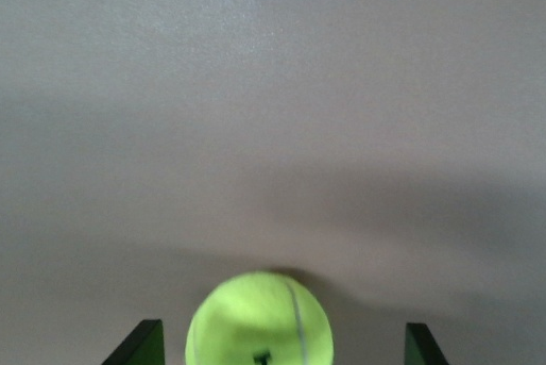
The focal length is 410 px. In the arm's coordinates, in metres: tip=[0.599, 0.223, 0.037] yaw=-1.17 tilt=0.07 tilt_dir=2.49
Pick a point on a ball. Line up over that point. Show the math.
Ball: pixel (258, 349)
Going straight down, the gripper lands at: (287, 331)
Gap right in the picture ≈ -0.010 m
Gap up in the picture ≈ -0.004 m
Picture right, in the arm's axes = (cos(yaw), sin(yaw)) = (cos(-1.17), sin(-1.17)) = (0.390, -0.921)
Picture up, in the arm's axes = (-sin(yaw), cos(yaw)) = (0.921, 0.390)
Move = gap right × picture right + gap up × picture up = -0.010 × (0.390, -0.921) + (-0.004) × (0.921, 0.390) = (-0.008, 0.008) m
Goal = tip + move = (0.599, 0.223) + (-0.008, 0.008) = (0.591, 0.231) m
Length of the move = √((-0.008)² + 0.008²) = 0.011 m
Already lined up (within 0.02 m)? 0.011 < 0.02, so yes
